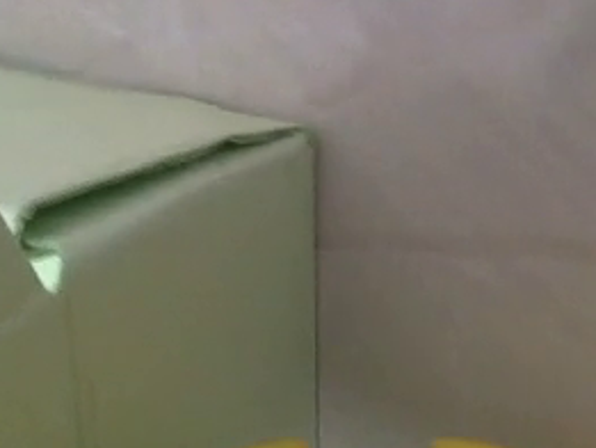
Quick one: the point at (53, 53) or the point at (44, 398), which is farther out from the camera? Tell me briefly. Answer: The point at (53, 53), I'd say.
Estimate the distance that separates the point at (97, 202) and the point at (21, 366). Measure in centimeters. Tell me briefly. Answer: Around 1.8 centimeters, point to point.
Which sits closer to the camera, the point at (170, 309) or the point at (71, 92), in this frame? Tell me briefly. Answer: The point at (170, 309), it seems.
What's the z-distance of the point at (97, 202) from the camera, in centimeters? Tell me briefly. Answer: I'd say 8.6 centimeters.
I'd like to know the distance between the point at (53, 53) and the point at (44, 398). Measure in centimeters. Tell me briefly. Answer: My estimate is 8.1 centimeters.
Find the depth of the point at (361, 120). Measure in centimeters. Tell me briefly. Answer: Looks like 10.3 centimeters.
